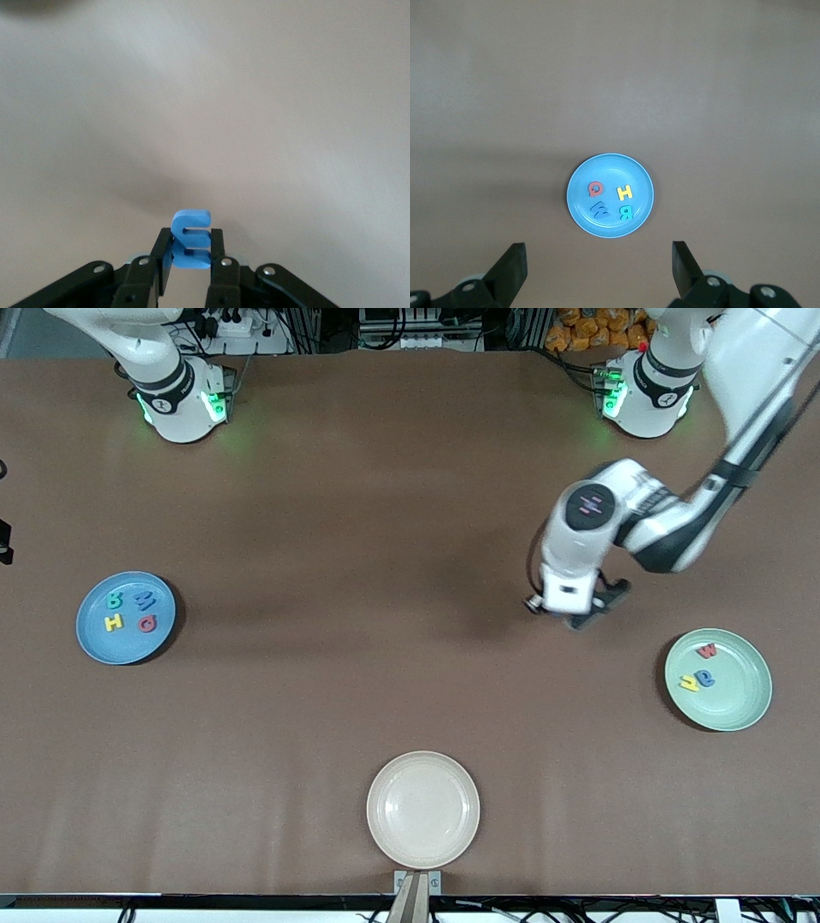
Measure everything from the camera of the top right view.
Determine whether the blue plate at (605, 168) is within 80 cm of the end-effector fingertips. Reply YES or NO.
YES
